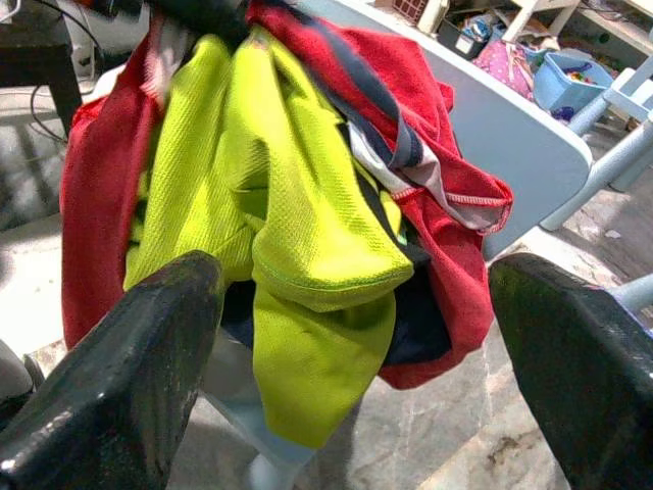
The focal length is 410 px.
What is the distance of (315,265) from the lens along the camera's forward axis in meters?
0.193

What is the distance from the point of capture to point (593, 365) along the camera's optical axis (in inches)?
2.59

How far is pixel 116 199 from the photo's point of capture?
0.749 ft

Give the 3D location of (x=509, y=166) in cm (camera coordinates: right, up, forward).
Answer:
(17.8, 7.5, 39.9)

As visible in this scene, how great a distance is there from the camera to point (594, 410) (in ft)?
0.219

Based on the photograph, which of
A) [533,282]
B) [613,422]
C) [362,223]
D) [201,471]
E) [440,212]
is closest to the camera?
[613,422]

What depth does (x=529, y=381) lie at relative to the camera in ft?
0.289

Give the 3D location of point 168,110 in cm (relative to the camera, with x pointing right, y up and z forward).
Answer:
(-8.3, 7.0, 21.3)

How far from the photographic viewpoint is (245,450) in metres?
0.725

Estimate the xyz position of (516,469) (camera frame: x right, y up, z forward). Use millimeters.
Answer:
(374, -447, 810)

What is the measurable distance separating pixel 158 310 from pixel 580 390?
7.3 cm

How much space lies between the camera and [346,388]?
244 mm

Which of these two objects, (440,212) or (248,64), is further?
(440,212)

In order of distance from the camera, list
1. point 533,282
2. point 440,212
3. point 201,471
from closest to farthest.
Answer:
point 533,282
point 440,212
point 201,471

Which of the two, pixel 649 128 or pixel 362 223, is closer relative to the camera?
pixel 362 223

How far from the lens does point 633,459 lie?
0.198 ft

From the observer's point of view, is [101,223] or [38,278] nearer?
[101,223]

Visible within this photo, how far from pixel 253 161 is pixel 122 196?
0.086m

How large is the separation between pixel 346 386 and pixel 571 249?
118.7cm

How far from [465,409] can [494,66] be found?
48.63 inches

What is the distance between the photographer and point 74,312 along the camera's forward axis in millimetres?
268

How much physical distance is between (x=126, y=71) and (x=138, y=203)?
71 mm

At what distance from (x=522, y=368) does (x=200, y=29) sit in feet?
0.714
